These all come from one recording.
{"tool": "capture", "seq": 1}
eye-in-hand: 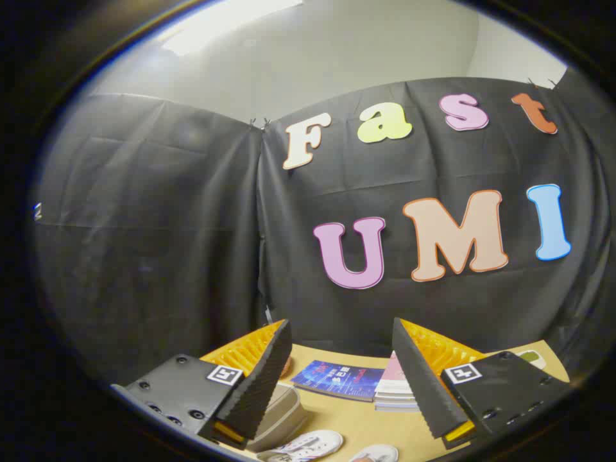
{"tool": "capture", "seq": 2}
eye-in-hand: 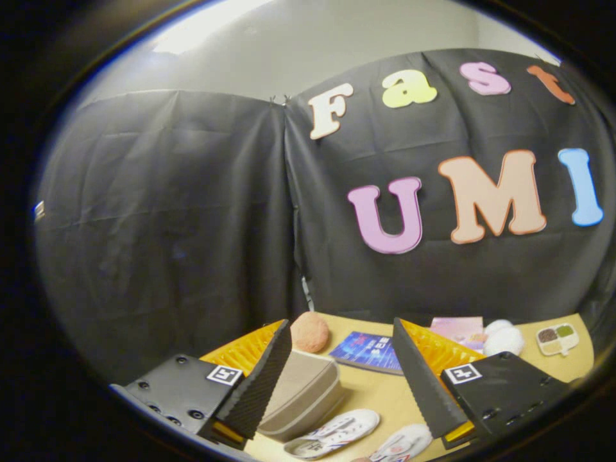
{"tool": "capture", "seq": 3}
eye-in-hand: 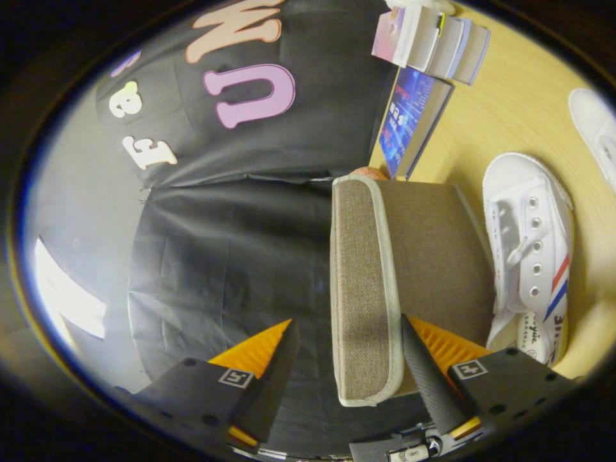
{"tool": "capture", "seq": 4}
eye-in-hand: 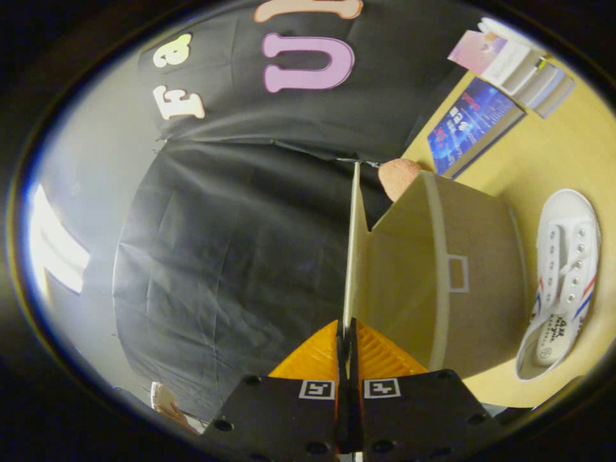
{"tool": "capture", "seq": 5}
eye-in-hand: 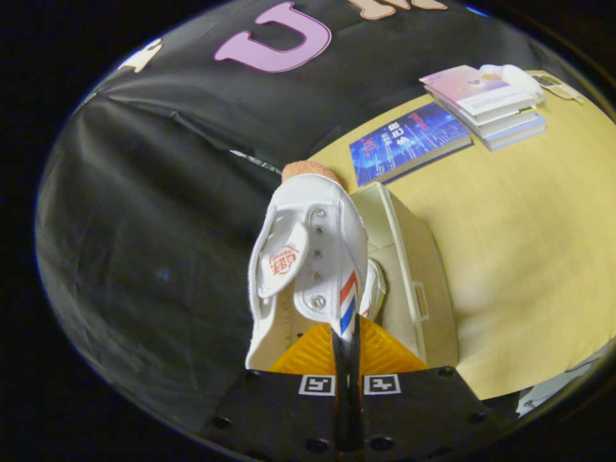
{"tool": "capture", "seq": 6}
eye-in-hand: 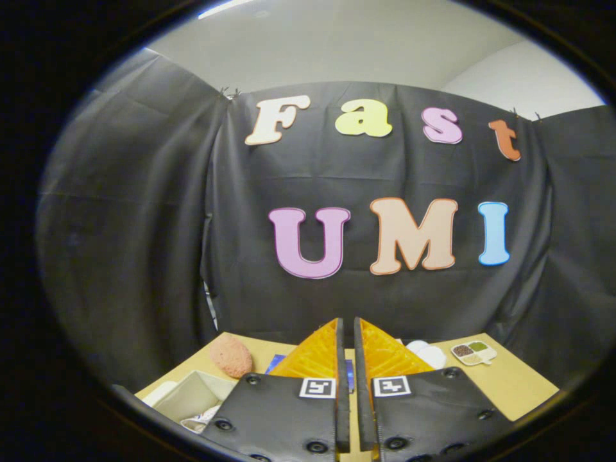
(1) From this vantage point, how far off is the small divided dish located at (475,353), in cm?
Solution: 43.8
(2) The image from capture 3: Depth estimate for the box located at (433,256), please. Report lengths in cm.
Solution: 16.4
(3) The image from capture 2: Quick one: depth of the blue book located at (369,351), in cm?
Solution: 48.8
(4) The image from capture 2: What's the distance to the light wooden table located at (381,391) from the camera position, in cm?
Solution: 33.2
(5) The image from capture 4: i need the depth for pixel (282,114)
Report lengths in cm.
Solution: 73.7
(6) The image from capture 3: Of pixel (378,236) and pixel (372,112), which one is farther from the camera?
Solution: pixel (372,112)
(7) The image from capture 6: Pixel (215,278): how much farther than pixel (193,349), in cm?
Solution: 23.1
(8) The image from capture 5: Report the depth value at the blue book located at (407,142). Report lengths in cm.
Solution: 36.0
